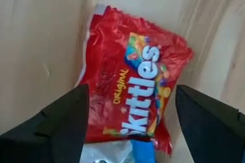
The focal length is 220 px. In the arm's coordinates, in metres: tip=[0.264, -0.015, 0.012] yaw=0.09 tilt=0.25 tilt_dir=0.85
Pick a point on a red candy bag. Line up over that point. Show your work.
Red candy bag: pixel (133, 92)
Going straight down, the gripper lands at: (130, 89)
Gap right in the picture ~ 0.002 m
Gap up in the picture ~ -0.002 m
Picture right, in the arm's axes = (cos(yaw), sin(yaw)) = (cos(0.09), sin(0.09)) = (0.996, 0.090)
Picture up, in the arm's axes = (-sin(yaw), cos(yaw)) = (-0.090, 0.996)
Move = gap right * picture right + gap up * picture up = 0.002 * (0.996, 0.090) + (-0.002) * (-0.090, 0.996) = (0.002, -0.002) m
Target = tip + move = (0.264, -0.015) + (0.002, -0.002) = (0.266, -0.017) m
Distance to move = sqrt(0.002**2 + (-0.002)**2) = 0.003 m
Lined up before the move (within 0.02 m)? 0.003 < 0.02, so yes
